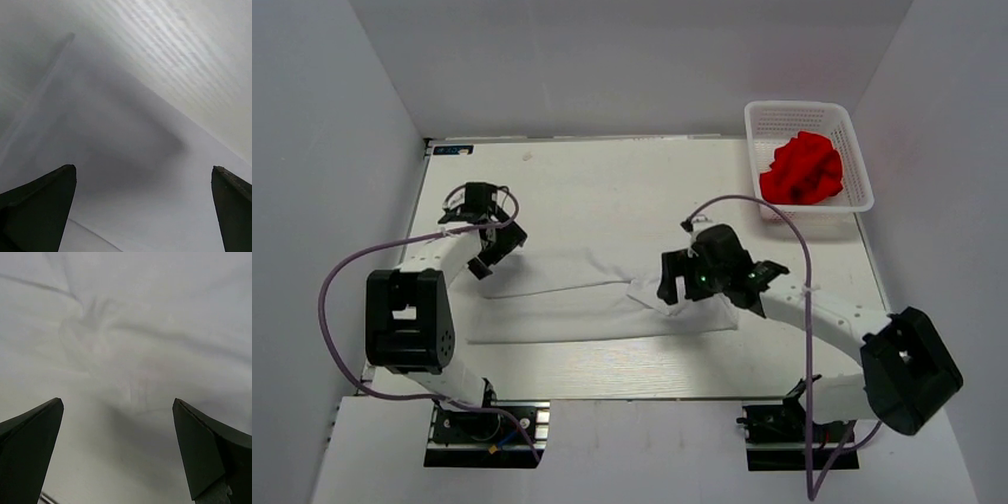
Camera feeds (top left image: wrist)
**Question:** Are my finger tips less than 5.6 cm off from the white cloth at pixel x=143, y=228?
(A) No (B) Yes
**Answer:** A

